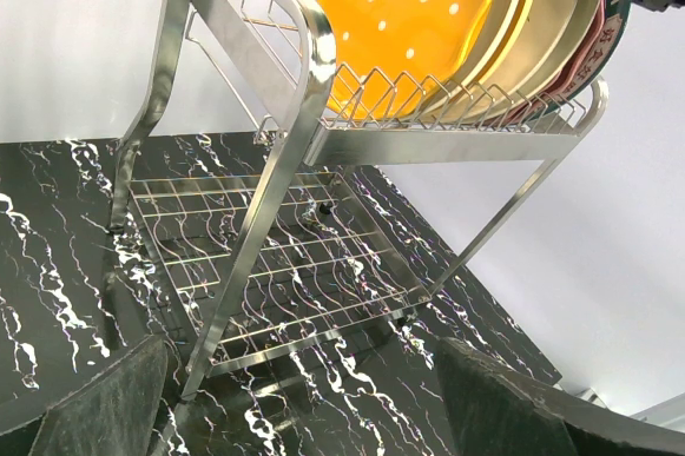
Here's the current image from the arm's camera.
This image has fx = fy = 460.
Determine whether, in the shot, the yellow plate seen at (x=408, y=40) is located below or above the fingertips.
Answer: above
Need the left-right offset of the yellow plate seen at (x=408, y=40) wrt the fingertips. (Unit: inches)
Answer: right by 3.1 inches
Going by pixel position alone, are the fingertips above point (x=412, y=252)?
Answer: no
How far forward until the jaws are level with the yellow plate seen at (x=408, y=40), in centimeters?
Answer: 30.8 centimeters
